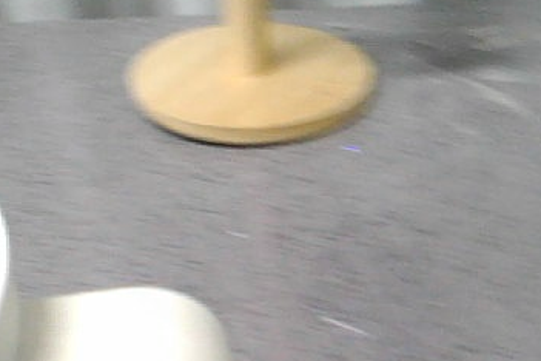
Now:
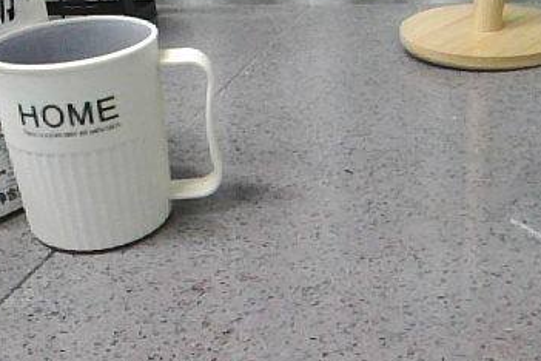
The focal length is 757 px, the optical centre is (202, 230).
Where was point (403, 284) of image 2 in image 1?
out of view
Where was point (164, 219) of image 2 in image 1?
out of view
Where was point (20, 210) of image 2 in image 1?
out of view
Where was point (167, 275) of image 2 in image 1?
out of view
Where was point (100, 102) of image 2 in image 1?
out of view
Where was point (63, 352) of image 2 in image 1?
out of view
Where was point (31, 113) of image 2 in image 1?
out of view
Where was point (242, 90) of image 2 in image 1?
out of view
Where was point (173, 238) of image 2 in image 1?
out of view
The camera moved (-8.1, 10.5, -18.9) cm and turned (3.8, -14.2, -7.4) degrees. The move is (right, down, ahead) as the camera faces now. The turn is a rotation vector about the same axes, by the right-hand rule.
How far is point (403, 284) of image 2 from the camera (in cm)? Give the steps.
Same point in image 1: out of view, so can't triangulate
Estimated depth ≈ 32.8 cm
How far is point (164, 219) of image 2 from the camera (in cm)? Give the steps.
Same point in image 1: out of view, so can't triangulate
Estimated depth ≈ 38.9 cm
